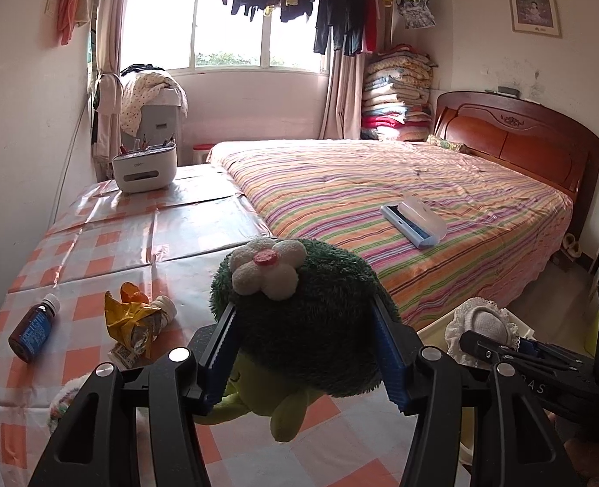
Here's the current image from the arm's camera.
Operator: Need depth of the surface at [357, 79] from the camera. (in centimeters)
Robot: Roughly 245.6 cm from the viewpoint.
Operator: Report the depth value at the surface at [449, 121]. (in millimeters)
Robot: The depth is 2066 mm.
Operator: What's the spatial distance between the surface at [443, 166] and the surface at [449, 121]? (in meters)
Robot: Best guess: 1.313 m.
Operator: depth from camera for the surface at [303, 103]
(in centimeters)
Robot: 266.3 cm from the camera.
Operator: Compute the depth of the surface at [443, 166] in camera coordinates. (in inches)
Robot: Somewhere near 48.3 in.
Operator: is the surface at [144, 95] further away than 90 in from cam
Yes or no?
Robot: No.
